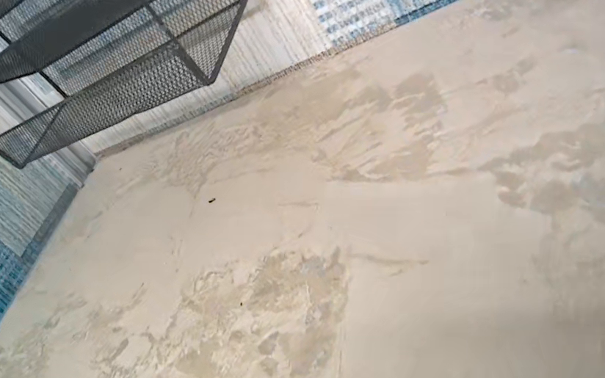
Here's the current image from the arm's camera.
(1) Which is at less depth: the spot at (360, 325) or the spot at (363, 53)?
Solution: The spot at (360, 325)
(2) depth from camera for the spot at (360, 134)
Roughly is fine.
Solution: 359 millimeters
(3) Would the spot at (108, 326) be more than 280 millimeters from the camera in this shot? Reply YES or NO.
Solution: YES
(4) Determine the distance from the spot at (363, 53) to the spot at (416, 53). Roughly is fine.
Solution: 50 millimeters
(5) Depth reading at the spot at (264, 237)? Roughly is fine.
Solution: 347 millimeters
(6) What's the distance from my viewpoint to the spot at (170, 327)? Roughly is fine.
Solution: 342 millimeters
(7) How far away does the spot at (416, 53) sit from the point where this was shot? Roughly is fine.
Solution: 381 millimeters
